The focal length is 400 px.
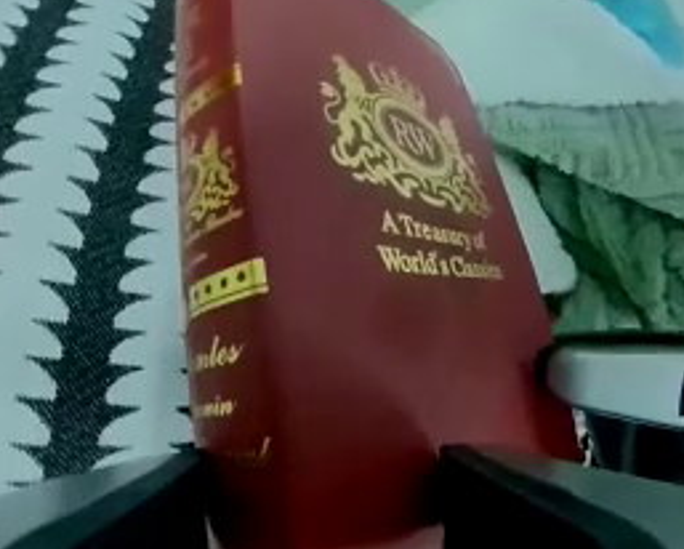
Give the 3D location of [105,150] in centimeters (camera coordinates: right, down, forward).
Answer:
(-11.8, -6.2, 17.6)

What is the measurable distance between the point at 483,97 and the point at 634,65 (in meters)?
0.132

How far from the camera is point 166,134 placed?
0.200 metres

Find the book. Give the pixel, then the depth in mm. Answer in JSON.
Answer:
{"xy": [360, 355], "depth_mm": 93}

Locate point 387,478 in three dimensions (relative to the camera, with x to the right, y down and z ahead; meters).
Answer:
(0.011, 0.048, 0.088)

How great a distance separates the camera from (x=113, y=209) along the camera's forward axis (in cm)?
17.3

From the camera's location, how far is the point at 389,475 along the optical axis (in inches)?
3.51

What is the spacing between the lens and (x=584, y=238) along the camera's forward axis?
12.15 inches

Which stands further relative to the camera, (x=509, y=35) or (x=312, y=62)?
(x=509, y=35)

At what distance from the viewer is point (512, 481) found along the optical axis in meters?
0.065

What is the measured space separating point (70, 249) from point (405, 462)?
16.1 cm

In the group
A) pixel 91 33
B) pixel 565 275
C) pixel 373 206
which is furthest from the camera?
pixel 565 275

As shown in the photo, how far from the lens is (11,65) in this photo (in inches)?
5.99

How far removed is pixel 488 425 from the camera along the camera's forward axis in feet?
0.372

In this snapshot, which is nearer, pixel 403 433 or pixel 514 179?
pixel 403 433

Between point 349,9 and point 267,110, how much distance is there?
0.061 m

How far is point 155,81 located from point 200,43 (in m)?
0.134

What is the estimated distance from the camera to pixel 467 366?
0.373 ft
